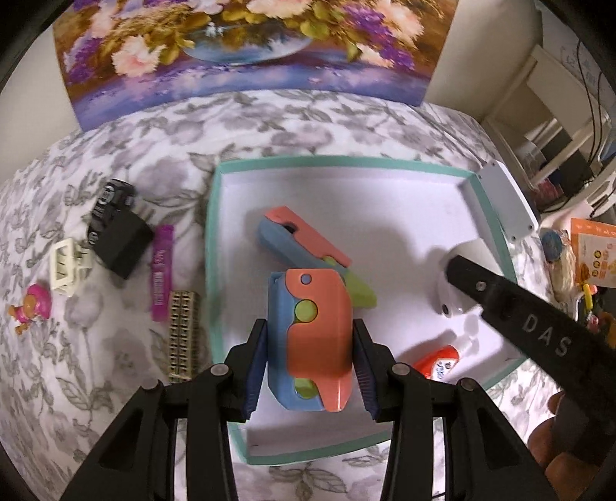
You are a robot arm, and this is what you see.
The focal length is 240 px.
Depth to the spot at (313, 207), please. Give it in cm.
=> 20.7 cm
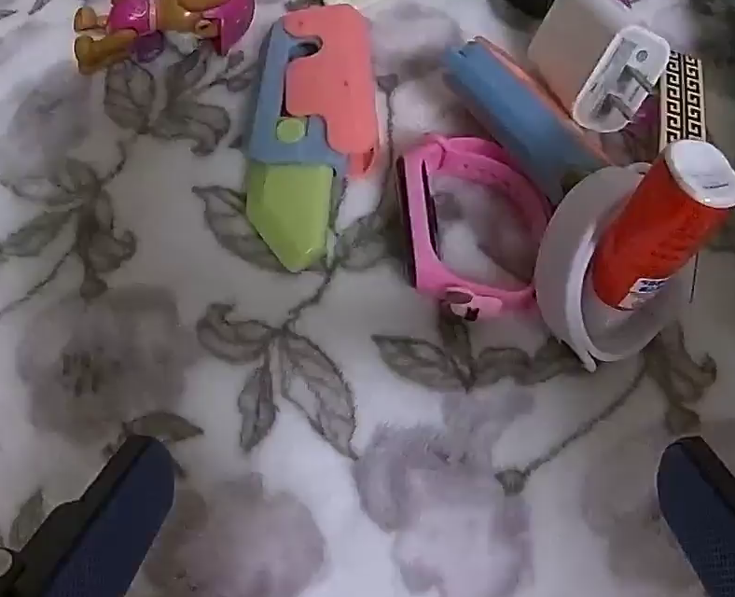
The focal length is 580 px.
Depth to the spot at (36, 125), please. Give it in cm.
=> 22.6 cm
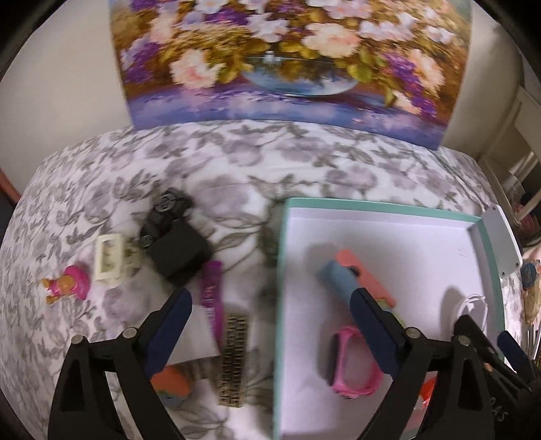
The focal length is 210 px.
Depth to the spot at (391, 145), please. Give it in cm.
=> 28.0 cm
